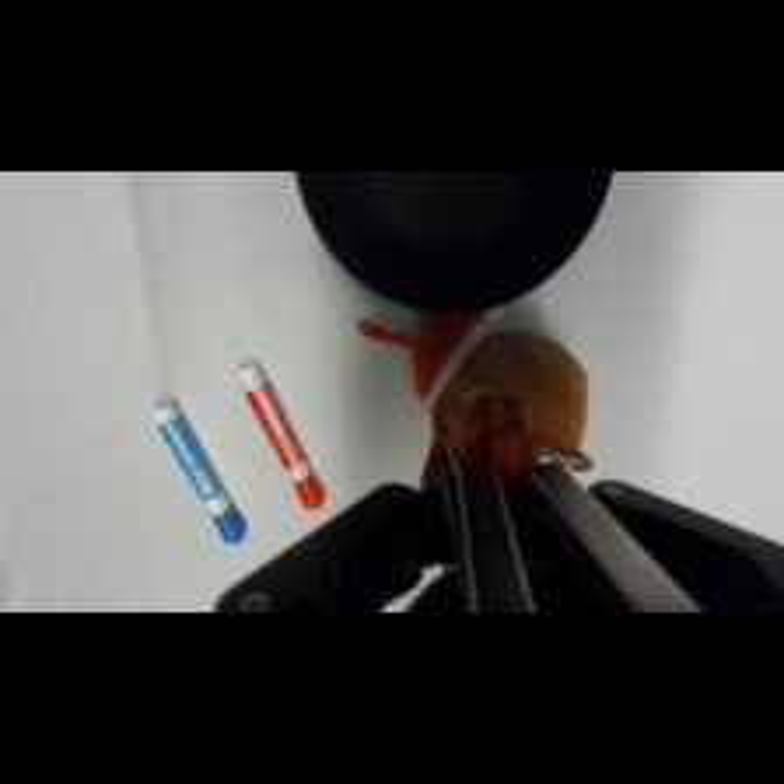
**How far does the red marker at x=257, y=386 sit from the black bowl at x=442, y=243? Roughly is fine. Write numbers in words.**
seven inches

